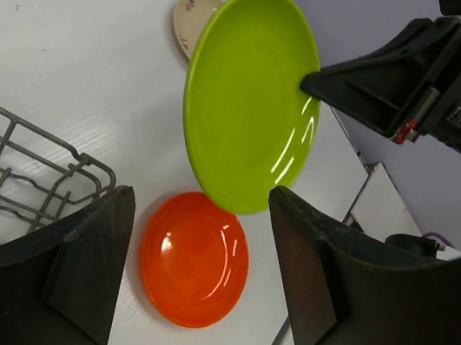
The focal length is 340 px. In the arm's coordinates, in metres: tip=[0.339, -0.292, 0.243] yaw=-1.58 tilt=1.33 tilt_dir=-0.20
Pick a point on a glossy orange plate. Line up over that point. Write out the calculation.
Glossy orange plate: at (194, 258)
Going straight down, the gripper lands at: (64, 242)
Gap right in the picture ≈ 0.146 m
Gap up in the picture ≈ -0.009 m
Picture right, in the arm's axes = (cos(yaw), sin(yaw)) = (cos(-1.58), sin(-1.58)) = (-0.009, -1.000)
Picture up, in the arm's axes = (-sin(yaw), cos(yaw)) = (1.000, -0.009)
Move = gap right × picture right + gap up × picture up = 0.146 × (-0.009, -1.000) + (-0.009) × (1.000, -0.009) = (-0.010, -0.146) m
Target = tip + move = (0.339, -0.292) + (-0.010, -0.146) = (0.329, -0.438) m
Distance to move = √((-0.010)² + (-0.146)²) = 0.146 m
Lined up before moving (within 0.02 m)? 0.146 ≥ 0.02, so no
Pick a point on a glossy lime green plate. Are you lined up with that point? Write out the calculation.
Glossy lime green plate: at (250, 120)
Going straight down, the gripper lands at: (64, 242)
Gap right in the picture ≈ 0.068 m
Gap up in the picture ≈ 0.072 m
Picture right, in the arm's axes = (cos(yaw), sin(yaw)) = (cos(-1.58), sin(-1.58)) = (-0.009, -1.000)
Picture up, in the arm's axes = (-sin(yaw), cos(yaw)) = (1.000, -0.009)
Move = gap right × picture right + gap up × picture up = 0.068 × (-0.009, -1.000) + 0.072 × (1.000, -0.009) = (0.071, -0.069) m
Target = tip + move = (0.339, -0.292) + (0.071, -0.069) = (0.410, -0.361) m
Distance to move = √(0.071² + (-0.069)²) = 0.099 m
Lined up (within 0.02 m)? 0.099 ≥ 0.02, so no
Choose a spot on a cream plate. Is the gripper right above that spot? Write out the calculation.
Cream plate: at (196, 7)
Going straight down, the gripper lands at: (64, 242)
Gap right in the picture ≈ 0.134 m
Gap up in the picture ≈ 0.355 m
Picture right, in the arm's axes = (cos(yaw), sin(yaw)) = (cos(-1.58), sin(-1.58)) = (-0.009, -1.000)
Picture up, in the arm's axes = (-sin(yaw), cos(yaw)) = (1.000, -0.009)
Move = gap right × picture right + gap up × picture up = 0.134 × (-0.009, -1.000) + 0.355 × (1.000, -0.009) = (0.354, -0.137) m
Target = tip + move = (0.339, -0.292) + (0.354, -0.137) = (0.693, -0.429) m
Distance to move = √(0.354² + (-0.137)²) = 0.380 m
Lined up (within 0.02 m)? 0.380 ≥ 0.02, so no
